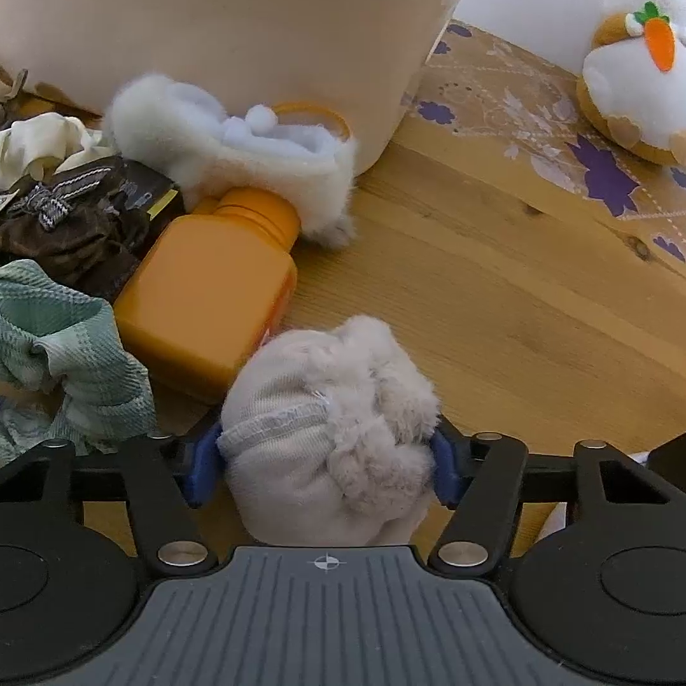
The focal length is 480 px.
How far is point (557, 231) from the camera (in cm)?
24.7
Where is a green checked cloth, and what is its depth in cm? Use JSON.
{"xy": [30, 368], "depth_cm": 11.4}
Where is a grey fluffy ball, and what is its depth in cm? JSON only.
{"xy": [329, 432], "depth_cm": 10.2}
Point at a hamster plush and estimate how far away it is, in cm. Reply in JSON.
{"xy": [660, 63], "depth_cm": 23.3}
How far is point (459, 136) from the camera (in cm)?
27.5
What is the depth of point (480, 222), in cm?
24.0
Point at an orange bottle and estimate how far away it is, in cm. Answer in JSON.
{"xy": [209, 305], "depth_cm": 15.0}
